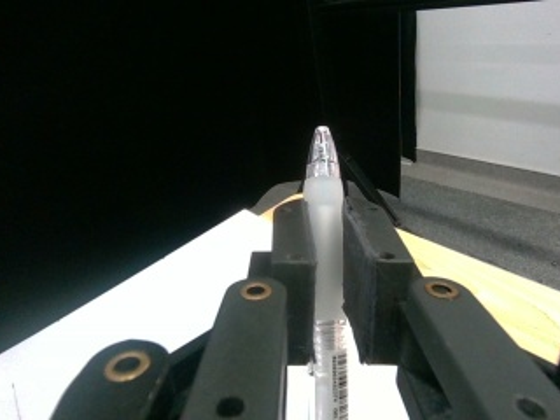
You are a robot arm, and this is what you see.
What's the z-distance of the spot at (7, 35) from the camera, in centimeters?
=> Approximately 71.3 cm.
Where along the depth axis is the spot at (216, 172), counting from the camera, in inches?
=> Approximately 44.2 in.
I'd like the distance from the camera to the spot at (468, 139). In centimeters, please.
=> Approximately 158.8 cm.
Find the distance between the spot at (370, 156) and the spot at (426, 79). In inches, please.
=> Approximately 21.5 in.
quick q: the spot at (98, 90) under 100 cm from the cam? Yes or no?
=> Yes.
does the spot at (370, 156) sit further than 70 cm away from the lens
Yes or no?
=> Yes.
